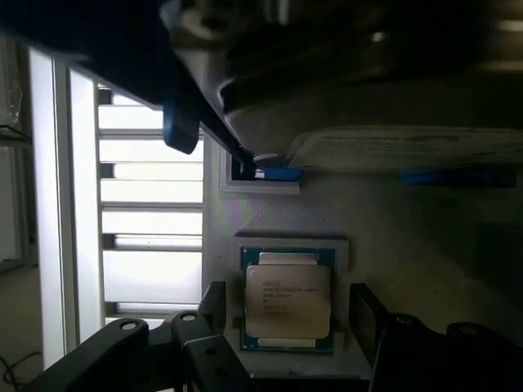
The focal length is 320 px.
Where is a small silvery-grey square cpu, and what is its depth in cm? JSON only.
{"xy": [288, 296], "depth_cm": 15.8}
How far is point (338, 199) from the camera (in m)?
0.166
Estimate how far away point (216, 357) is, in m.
0.077
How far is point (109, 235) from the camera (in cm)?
18.3
